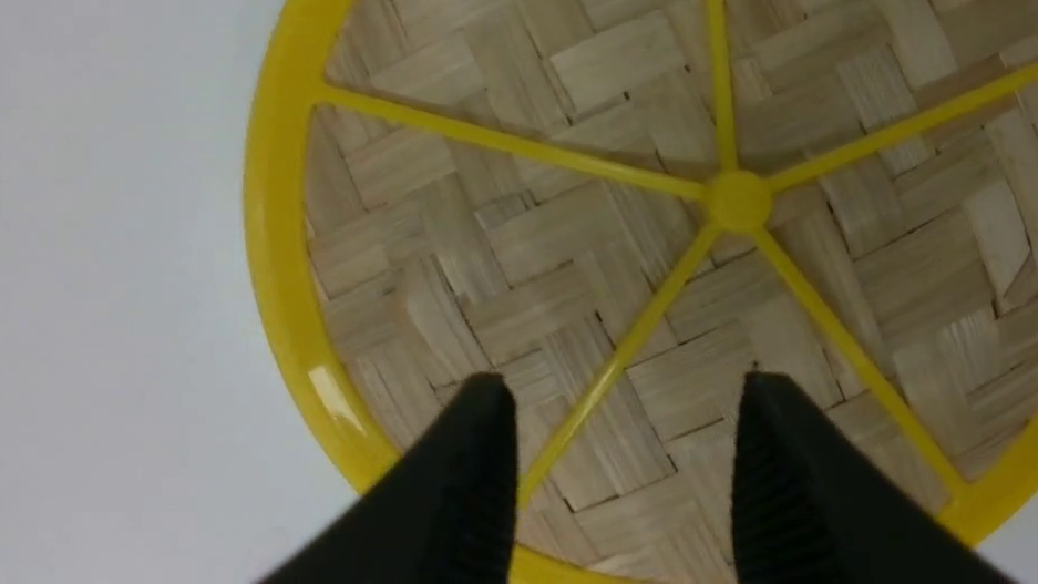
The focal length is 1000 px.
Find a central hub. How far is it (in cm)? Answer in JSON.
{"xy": [740, 194], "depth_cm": 23.0}
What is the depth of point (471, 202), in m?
0.237
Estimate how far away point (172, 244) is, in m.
0.249
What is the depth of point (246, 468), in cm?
25.2
